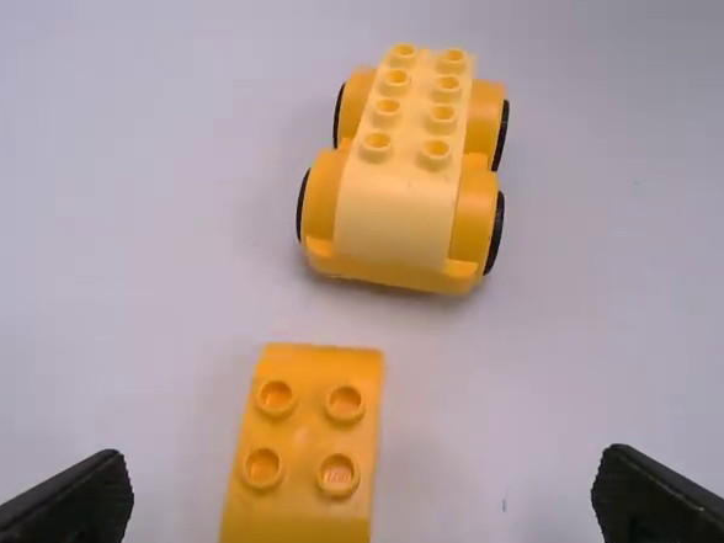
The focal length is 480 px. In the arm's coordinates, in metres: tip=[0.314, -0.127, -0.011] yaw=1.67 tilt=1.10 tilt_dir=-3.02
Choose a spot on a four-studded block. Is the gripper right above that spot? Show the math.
Four-studded block: at (304, 473)
Spot straight below the gripper: (365, 483)
Error right in the image ≈ -0.013 m
Error up in the image ≈ 0.002 m
Image right, in the arm's axes = (cos(yaw), sin(yaw)) = (cos(1.67), sin(1.67)) = (-0.099, 0.995)
Image up, in the arm's axes = (-sin(yaw), cos(yaw)) = (-0.995, -0.099)
Move = error right · image right + error up · image up = -0.013 · (-0.099, 0.995) + 0.002 · (-0.995, -0.099) = (-0.001, -0.013) m
Target = tip + move = (0.314, -0.127) + (-0.001, -0.013) = (0.313, -0.140) m
Length of the move = √((-0.001)² + (-0.013)²) = 0.013 m
Lined up (within 0.02 m)? 0.013 < 0.02, so yes
